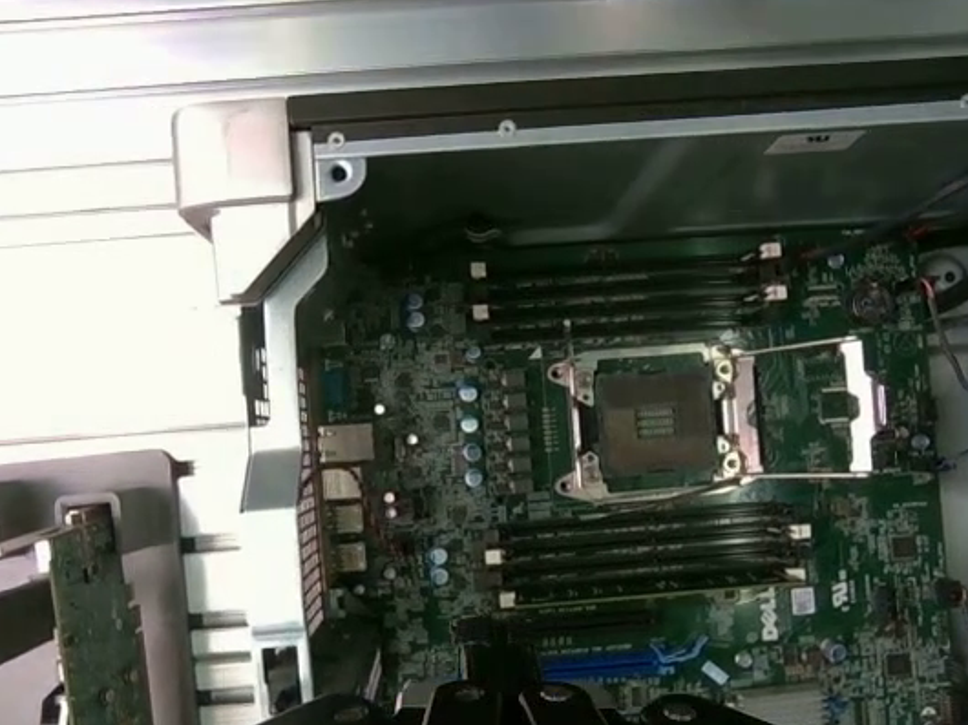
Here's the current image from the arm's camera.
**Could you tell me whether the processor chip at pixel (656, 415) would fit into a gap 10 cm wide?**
yes

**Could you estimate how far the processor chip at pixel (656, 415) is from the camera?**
14.0 in

